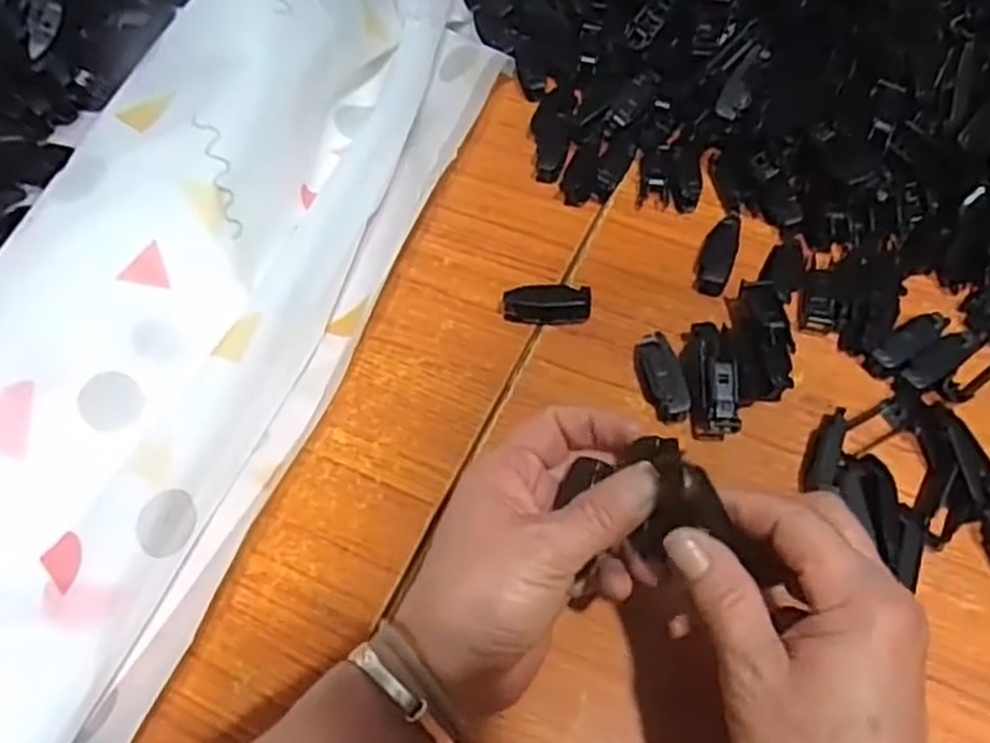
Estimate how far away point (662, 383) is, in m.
0.421
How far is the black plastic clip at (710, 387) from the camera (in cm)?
42.2
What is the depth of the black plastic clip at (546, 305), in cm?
46.0
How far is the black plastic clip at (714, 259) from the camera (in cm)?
46.8
